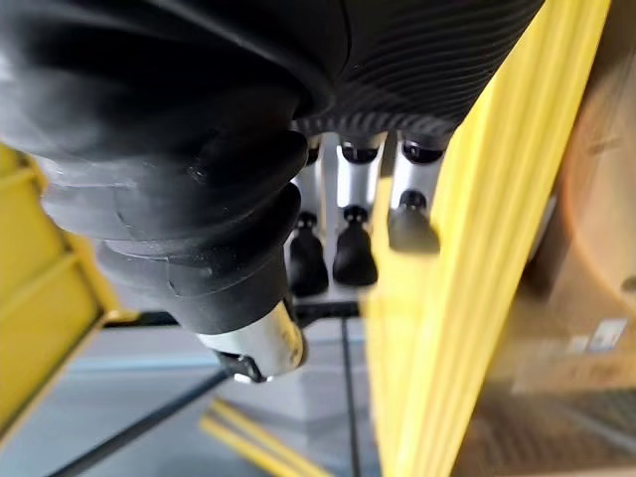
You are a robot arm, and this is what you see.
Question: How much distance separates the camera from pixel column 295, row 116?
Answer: About 2.9 in

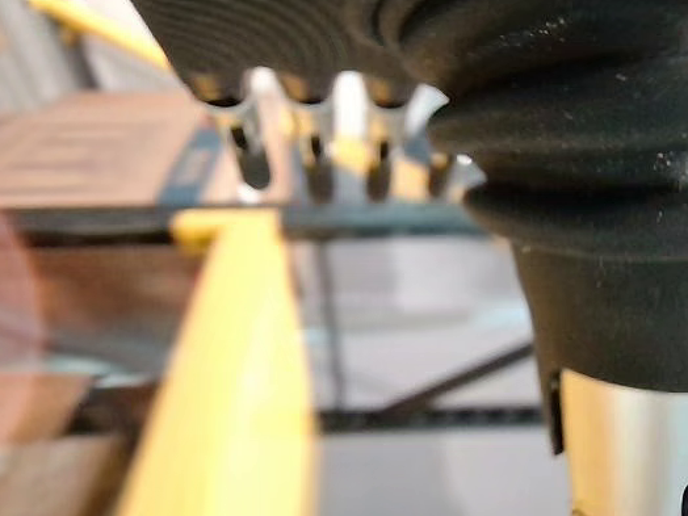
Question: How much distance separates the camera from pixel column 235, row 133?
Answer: About 4.7 in

